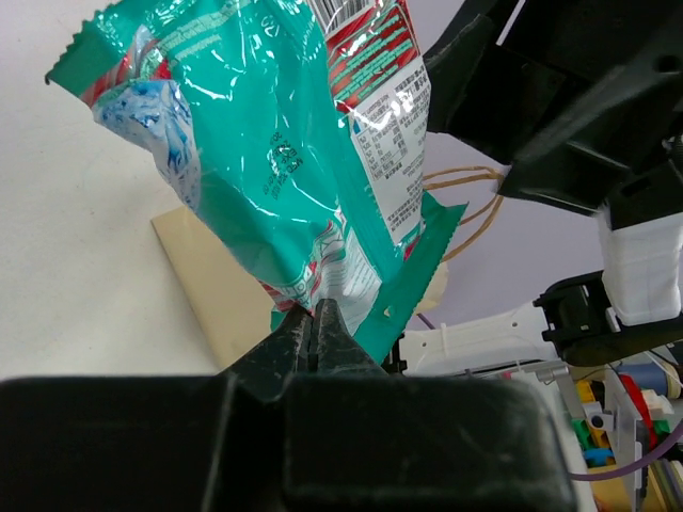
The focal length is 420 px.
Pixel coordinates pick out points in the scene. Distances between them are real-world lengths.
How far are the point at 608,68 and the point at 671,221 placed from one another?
21.6 cm

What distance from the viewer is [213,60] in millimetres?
99

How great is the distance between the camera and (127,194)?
17.86 inches

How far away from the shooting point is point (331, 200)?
130 mm

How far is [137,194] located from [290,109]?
409 mm

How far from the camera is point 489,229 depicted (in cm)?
78.2

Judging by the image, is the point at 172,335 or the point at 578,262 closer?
the point at 172,335

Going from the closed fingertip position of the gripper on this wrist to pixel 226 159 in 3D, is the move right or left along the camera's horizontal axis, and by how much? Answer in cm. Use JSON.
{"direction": "left", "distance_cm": 2.1}

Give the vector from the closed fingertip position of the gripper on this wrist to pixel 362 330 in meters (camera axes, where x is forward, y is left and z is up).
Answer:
(0.018, -0.017, -0.011)

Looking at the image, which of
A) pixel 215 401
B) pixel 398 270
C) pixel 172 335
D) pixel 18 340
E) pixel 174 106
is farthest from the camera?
pixel 172 335

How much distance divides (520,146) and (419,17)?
0.553 meters

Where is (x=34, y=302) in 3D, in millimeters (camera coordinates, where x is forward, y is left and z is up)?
(339, 244, -35)

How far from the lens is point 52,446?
3.1 centimetres

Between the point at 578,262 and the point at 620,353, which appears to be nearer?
the point at 620,353

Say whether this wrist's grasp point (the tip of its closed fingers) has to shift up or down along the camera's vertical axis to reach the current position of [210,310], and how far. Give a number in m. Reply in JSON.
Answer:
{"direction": "down", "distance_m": 0.039}

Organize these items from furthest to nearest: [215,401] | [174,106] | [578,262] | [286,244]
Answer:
[578,262] → [286,244] → [174,106] → [215,401]

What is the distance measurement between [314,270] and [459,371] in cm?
48.3

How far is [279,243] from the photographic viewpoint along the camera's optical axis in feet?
0.378

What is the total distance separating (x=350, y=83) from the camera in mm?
132

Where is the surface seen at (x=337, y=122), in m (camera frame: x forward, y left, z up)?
(0.130, -0.001, 0.043)

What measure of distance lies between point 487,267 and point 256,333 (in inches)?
21.24

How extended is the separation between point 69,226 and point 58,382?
41.8 centimetres

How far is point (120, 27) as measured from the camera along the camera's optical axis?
0.289ft

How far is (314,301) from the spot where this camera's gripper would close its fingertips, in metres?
0.017

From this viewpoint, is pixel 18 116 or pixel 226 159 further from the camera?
pixel 18 116

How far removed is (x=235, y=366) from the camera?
8.5 centimetres

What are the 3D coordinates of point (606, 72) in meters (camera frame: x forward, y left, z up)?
(0.176, -0.116, 0.080)
